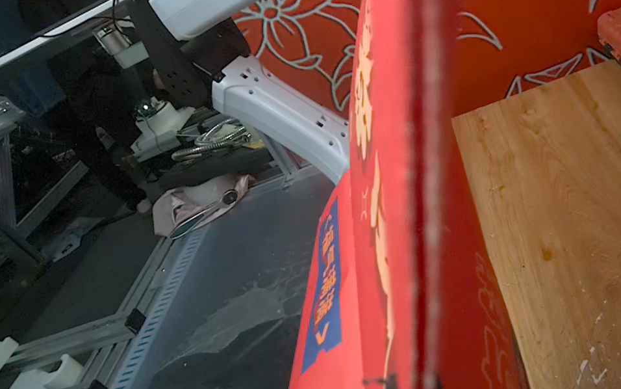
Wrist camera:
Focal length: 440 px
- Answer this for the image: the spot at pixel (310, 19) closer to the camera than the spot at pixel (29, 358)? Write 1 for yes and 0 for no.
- 1
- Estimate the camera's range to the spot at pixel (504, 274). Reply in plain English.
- The range from the camera to the spot at pixel (504, 274) is 47.3 centimeters.
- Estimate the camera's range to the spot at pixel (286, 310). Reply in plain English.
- The distance from the camera to the spot at pixel (286, 310) is 63.3 centimeters.
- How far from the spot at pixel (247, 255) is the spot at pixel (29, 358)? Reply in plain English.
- Going straight from the spot at pixel (29, 358) to the spot at pixel (247, 255) covers 38.1 centimeters.
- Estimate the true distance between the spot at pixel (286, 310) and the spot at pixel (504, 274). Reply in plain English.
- The distance separating the spot at pixel (286, 310) and the spot at pixel (504, 274) is roughly 29.9 centimeters.
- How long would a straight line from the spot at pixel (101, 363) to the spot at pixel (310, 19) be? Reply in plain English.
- The real-world distance between the spot at pixel (101, 363) and the spot at pixel (310, 19) is approximately 59.4 centimeters.
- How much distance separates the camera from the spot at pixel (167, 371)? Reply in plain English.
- The distance between the camera and the spot at pixel (167, 371) comes out to 67.7 centimeters.
